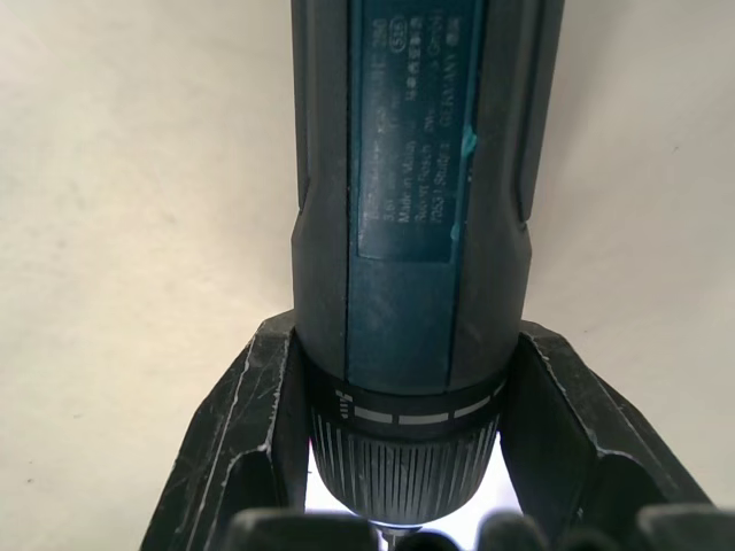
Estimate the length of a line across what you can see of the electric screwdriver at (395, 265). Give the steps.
Physical size ≈ 3.7 cm
Endpoints: (293, 265), (528, 265)
Size in pixels = 528 − 293 = 235 px
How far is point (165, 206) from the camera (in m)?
0.097
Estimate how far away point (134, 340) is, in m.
0.113
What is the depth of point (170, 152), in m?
0.092
